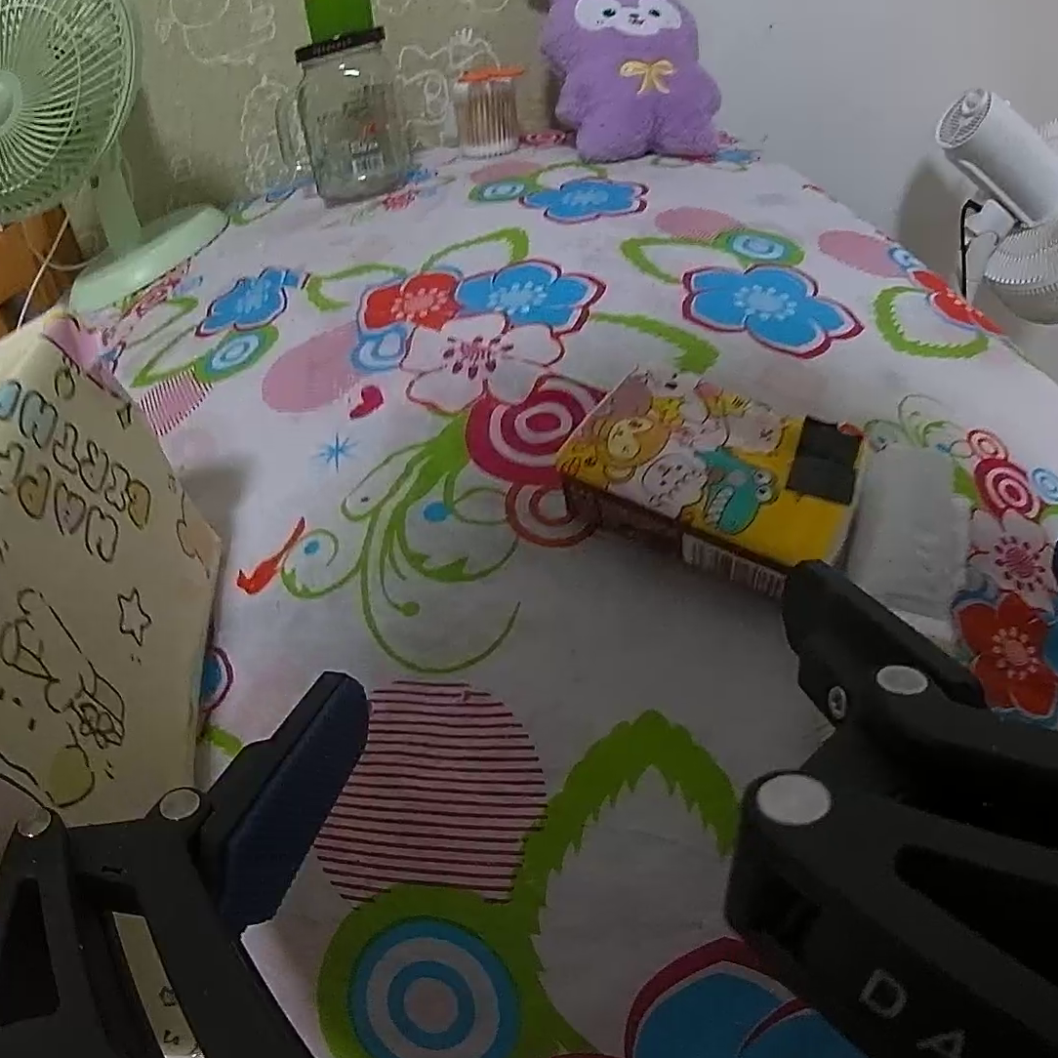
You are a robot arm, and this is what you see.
Pushing the yellow cartoon-printed tissue pack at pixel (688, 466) to the purple plush toy moves it, in depth from the camera, farther
For horizontal centring in the image, the yellow cartoon-printed tissue pack has to move to the left.
Along the image's vertical axis, the yellow cartoon-printed tissue pack is displaced from the purple plush toy in this direction: down.
